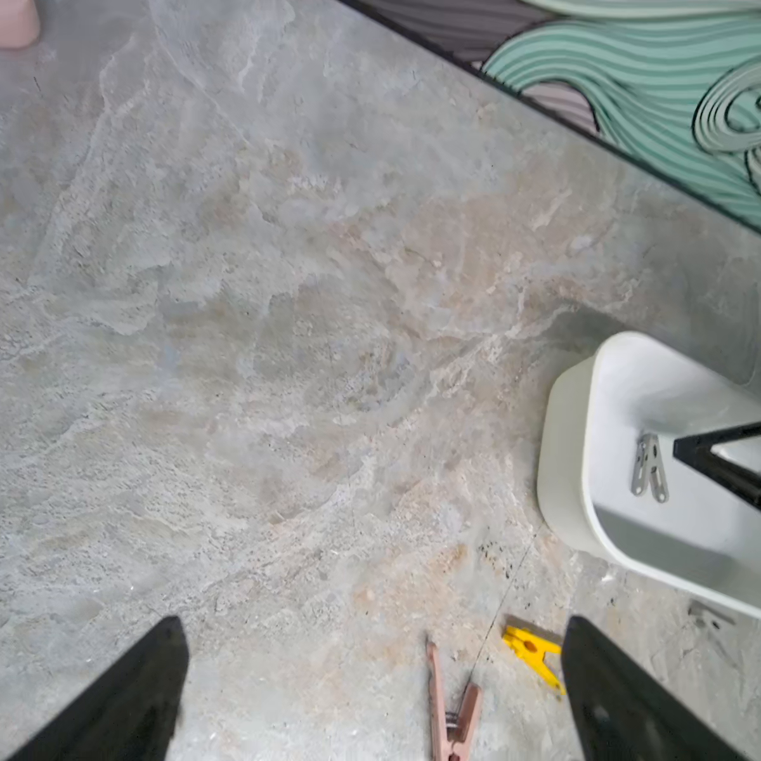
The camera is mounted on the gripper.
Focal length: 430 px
From the camera's view, which way would the yellow clothespin located at [529, 645] have to be slid to move it toward the gripper, right or left?
left
In the camera image, if the gripper moves a little to the right, is it moving away from or toward the pink clothespin located at [453, 727]?
toward
After flipping this image so top swaps with bottom, is the yellow clothespin located at [529, 645] on the left or right?
right
